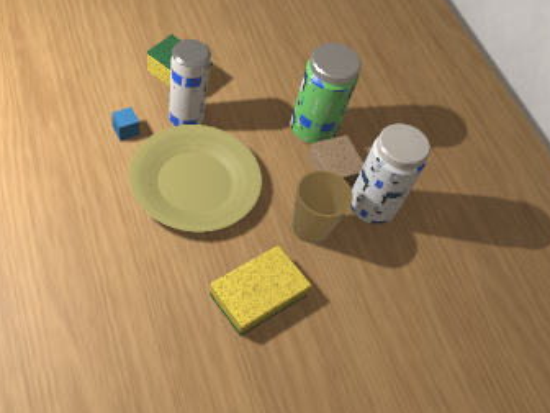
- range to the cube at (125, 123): 36.7 in.
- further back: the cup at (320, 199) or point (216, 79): Point (216, 79).
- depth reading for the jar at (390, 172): 33.4 in.
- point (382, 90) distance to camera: 43.2 in.
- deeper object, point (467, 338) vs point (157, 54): Point (157, 54).
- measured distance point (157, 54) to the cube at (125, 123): 5.5 in.
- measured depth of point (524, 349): 34.3 in.
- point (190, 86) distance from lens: 35.7 in.
